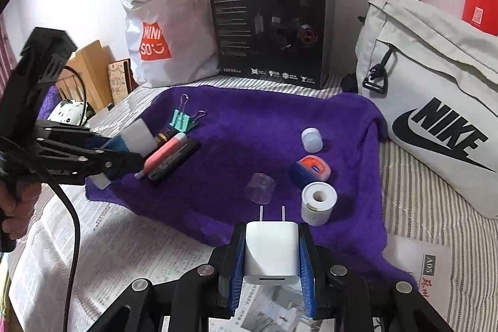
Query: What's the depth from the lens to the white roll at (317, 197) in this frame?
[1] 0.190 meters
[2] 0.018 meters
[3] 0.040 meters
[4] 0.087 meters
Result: [1]
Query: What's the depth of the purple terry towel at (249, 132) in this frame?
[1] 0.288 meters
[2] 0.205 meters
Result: [1]
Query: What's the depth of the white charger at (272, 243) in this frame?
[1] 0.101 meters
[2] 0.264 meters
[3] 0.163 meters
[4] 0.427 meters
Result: [1]
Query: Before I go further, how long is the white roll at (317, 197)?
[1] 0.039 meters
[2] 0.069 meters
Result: [1]
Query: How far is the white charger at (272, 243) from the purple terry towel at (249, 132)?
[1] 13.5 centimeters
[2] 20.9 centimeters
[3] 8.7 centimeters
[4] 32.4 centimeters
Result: [2]
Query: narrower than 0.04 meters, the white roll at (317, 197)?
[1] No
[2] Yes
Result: [2]
